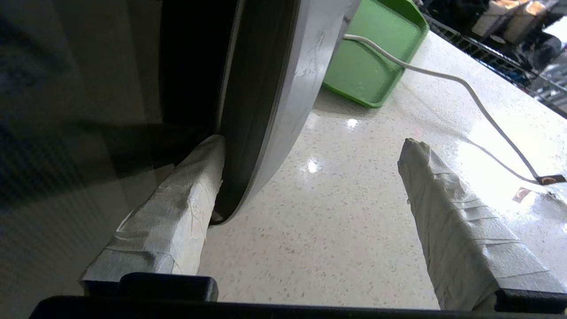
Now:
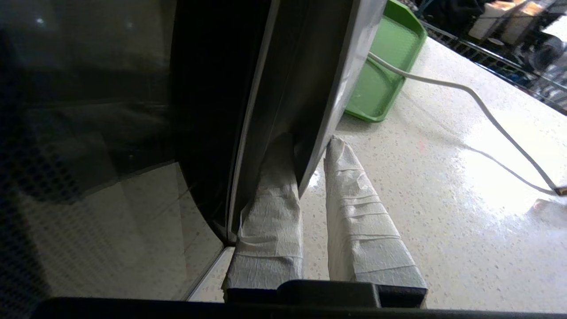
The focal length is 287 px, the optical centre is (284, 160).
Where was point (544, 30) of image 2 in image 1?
[545, 30]
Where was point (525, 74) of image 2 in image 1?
[524, 73]
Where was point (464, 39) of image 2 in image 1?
[467, 35]
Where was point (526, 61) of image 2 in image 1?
[525, 60]
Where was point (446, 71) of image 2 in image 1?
[445, 64]
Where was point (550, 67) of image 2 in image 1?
[549, 67]
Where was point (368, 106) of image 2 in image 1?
[368, 93]
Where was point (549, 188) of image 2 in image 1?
[532, 178]
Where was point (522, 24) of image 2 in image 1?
[524, 23]
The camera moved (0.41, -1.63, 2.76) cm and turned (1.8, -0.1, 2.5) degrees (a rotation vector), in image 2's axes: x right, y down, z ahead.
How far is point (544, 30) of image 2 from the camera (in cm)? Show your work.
Match in image 1: (545, 30)
Lens distortion: small
Corrected for the turn = (545, 30) rotated by (-1.8, 0.1, -2.5) degrees = (537, 29)
Disparity in x = 537 - 544 = -7 px, too small to triangulate
Depth ≈ 83.6 cm
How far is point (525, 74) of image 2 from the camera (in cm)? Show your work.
Match in image 1: (524, 73)
Lens distortion: small
Corrected for the turn = (524, 73) rotated by (-1.8, 0.1, -2.5) degrees = (519, 72)
Disparity in x = 519 - 525 = -6 px, too small to triangulate
Depth ≈ 85.2 cm
